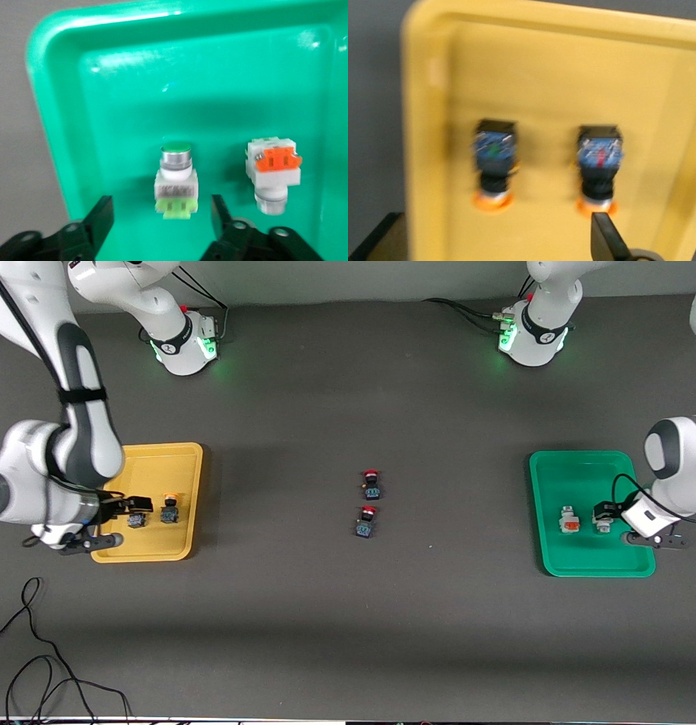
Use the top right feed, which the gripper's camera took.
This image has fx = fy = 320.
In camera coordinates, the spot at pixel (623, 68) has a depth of 26 centimetres.
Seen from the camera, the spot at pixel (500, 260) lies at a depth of 36 centimetres.
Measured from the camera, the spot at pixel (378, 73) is 28 centimetres away.
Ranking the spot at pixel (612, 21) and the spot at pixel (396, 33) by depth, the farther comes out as the spot at pixel (396, 33).
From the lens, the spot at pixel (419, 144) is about 28 centimetres away.
